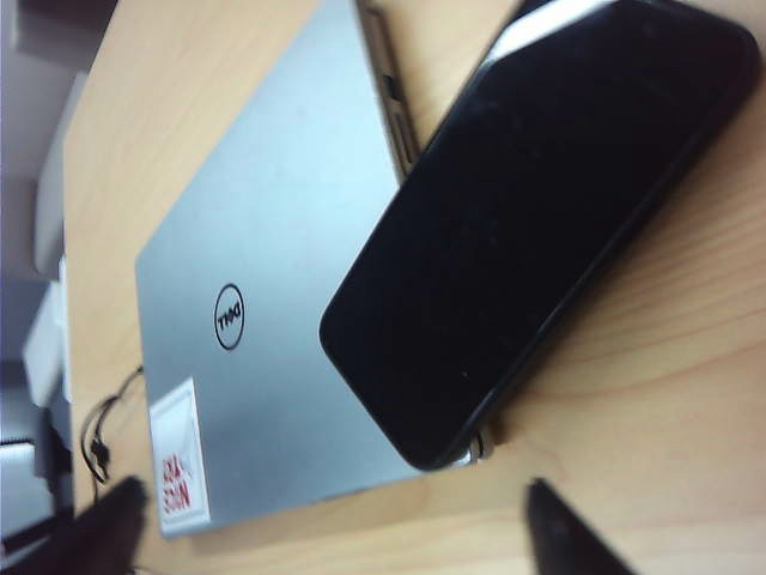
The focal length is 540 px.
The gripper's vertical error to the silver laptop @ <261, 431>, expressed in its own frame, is 13.9 centimetres down.
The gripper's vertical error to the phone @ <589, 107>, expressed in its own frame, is 4.2 centimetres up.
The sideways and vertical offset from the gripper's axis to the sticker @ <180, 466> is 13.9 centimetres left and 21.9 centimetres down.
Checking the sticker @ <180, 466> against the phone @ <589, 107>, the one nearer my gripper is the phone.
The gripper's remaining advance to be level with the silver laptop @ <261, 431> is 14.6 centimetres.
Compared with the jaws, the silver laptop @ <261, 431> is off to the left.
